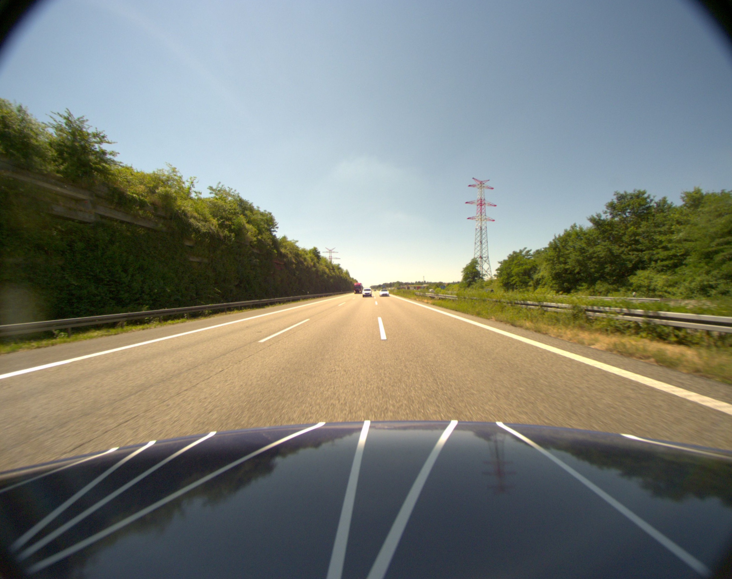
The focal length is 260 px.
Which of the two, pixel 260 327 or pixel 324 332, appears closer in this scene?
pixel 324 332

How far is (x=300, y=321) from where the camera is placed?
45.7ft

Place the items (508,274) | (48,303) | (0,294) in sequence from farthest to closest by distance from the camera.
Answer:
1. (508,274)
2. (48,303)
3. (0,294)

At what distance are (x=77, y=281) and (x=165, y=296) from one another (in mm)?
4359

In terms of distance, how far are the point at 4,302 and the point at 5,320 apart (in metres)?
0.67

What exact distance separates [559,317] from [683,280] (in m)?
27.4

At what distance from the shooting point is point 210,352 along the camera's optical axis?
7283mm

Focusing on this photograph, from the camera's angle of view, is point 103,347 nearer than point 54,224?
Yes

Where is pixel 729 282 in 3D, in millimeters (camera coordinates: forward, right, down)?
(21502, 30298, -814)

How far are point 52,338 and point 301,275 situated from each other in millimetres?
40524

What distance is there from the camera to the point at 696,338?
227 inches

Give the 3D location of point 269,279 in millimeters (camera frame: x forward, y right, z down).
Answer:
(34285, -13014, -1725)

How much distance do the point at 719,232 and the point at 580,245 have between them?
13159mm

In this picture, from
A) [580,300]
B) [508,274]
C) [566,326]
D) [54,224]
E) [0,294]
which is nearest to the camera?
[566,326]

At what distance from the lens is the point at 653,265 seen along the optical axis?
28.2 metres

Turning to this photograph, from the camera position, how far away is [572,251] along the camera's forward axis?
37426mm

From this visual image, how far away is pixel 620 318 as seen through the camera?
695cm

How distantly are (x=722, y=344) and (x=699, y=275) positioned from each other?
2902cm

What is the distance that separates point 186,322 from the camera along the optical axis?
47.0 feet

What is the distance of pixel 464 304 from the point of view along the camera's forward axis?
59.0ft

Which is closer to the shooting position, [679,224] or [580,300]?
[580,300]

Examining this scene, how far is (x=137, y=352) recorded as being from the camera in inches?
296

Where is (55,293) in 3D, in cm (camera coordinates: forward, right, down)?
(1128, -1367, 5)
